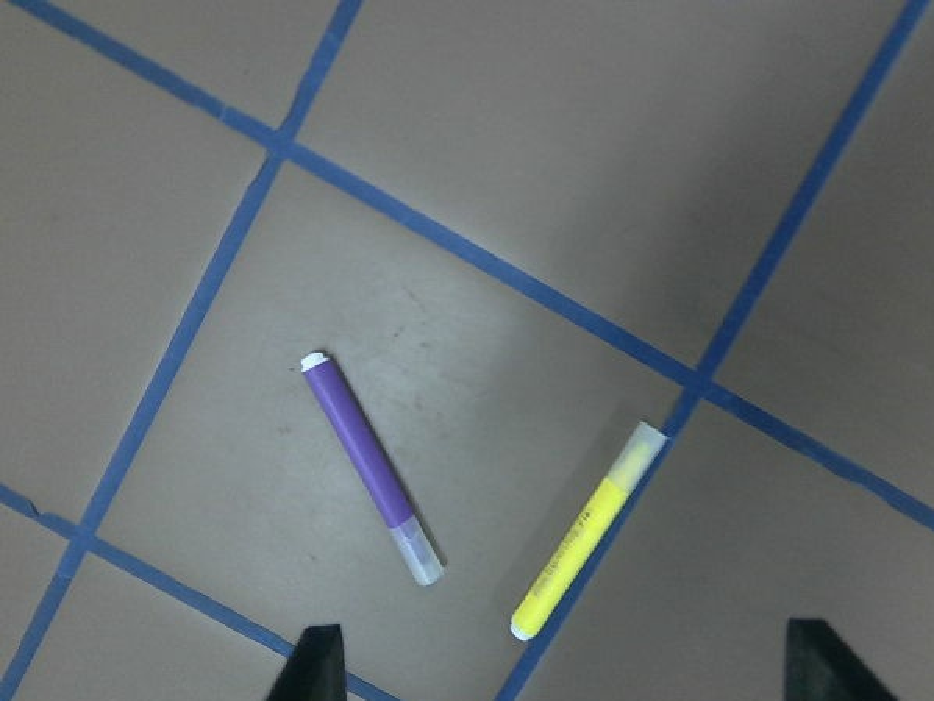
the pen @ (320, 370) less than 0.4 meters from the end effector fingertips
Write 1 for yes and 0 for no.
1
